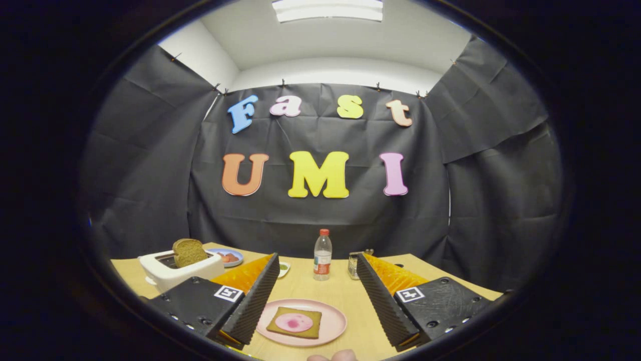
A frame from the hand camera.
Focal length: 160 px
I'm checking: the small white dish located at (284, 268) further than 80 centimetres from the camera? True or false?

false

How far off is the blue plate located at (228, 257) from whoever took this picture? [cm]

55.5 centimetres

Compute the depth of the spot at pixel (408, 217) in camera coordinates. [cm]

93.1 centimetres

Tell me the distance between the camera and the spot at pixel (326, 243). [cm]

51.4 centimetres

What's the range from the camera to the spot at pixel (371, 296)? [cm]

8.8 centimetres

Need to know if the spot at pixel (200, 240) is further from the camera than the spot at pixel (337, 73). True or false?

false

